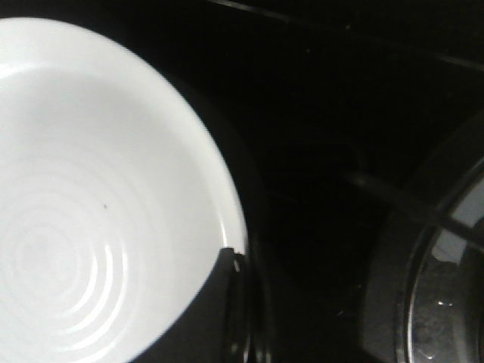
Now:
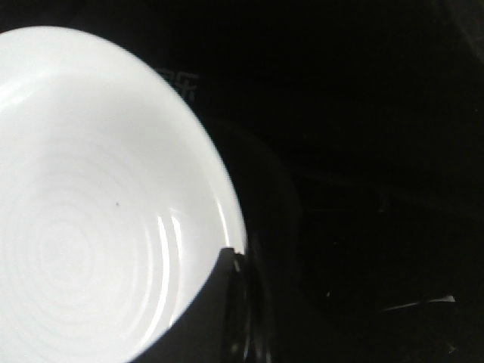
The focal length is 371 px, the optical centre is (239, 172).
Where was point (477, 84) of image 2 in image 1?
out of view
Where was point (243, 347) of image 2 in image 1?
on the gripper
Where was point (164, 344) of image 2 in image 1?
on the gripper
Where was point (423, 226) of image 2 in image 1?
out of view
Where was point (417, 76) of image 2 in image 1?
out of view
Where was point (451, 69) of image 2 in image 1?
out of view
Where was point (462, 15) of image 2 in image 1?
out of view
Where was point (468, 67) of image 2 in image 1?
out of view
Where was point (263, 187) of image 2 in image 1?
out of view
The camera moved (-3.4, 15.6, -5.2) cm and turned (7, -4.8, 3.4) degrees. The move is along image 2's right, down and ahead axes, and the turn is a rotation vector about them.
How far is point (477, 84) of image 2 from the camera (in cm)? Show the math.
Same point in image 1: out of view, so can't triangulate
Depth ≈ 17.0 cm
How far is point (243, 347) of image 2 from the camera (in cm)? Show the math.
Same point in image 1: it moves with the camera, so can't triangulate
Depth ≈ 7.5 cm
